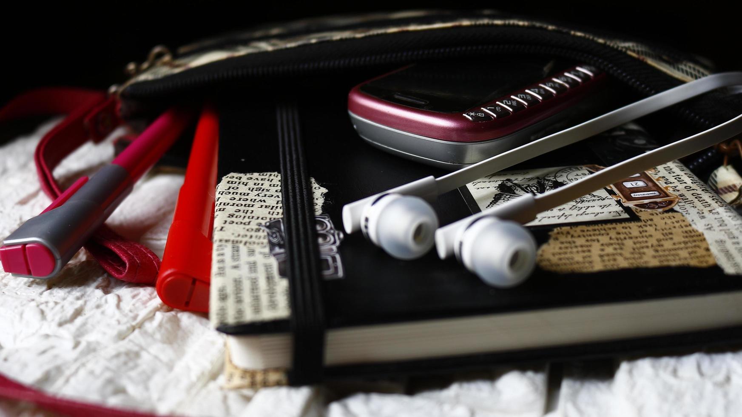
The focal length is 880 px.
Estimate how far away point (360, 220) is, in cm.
21.2
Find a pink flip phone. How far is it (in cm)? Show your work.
Position in the image: (473, 108)
Opposite edges: (352, 121), (608, 92)
Span in pixels = sqrt((608 - 352)^2 + (121 - 92)^2) = 258 px
Physical span ≈ 7.5 cm
Depth = focal length * physical span / span in pixels = 880 * 7.5 / 258 = 25.6 cm
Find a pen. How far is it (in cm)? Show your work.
Position in the image: (192, 224)
Opposite edges: (180, 307), (210, 105)
Span in pixels = sqrt((210 - 180)^2 + (307 - 105)^2) = 204 px
Physical span ≈ 5.4 cm
Depth = focal length * physical span / span in pixels = 880 * 5.4 / 204 = 23.3 cm
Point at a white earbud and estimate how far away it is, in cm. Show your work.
Position in the image: (497, 252)
Opposite edges: (459, 236), (535, 266)
Span in pixels = sqrt((535 - 459)^2 + (266 - 236)^2) = 82 px
Physical span ≈ 1.8 cm
Depth = focal length * physical span / span in pixels = 880 * 1.8 / 82 = 19.3 cm
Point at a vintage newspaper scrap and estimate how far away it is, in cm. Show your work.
Position in the image: (626, 245)
Opposite edges: (538, 251), (705, 240)
Span in pixels = sqrt((705 - 538)^2 + (251 - 240)^2) = 167 px
Physical span ≈ 4.1 cm
Depth = focal length * physical span / span in pixels = 880 * 4.1 / 167 = 21.6 cm
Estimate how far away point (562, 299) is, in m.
0.199
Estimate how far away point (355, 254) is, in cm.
21.1
